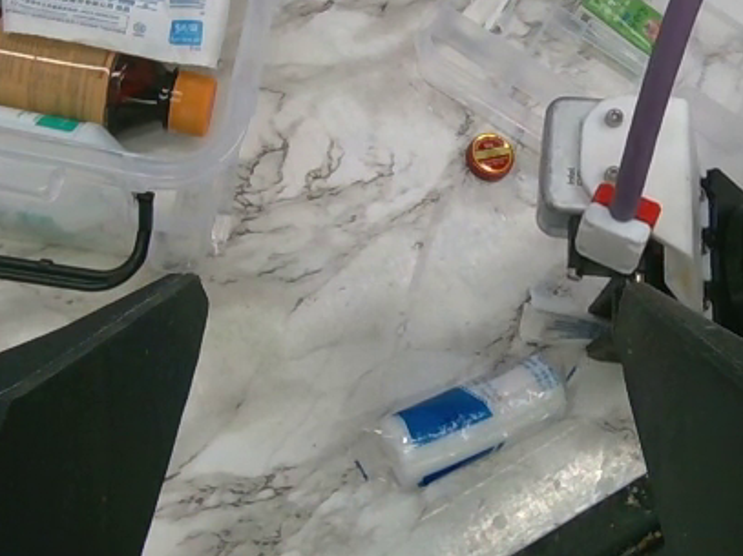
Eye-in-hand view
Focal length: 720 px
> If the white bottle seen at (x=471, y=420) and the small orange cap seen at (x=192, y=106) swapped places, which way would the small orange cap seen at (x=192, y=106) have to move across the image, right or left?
right
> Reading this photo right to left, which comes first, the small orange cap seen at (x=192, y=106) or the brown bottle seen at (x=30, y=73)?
the small orange cap
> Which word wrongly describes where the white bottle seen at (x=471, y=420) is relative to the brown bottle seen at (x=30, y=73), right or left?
left
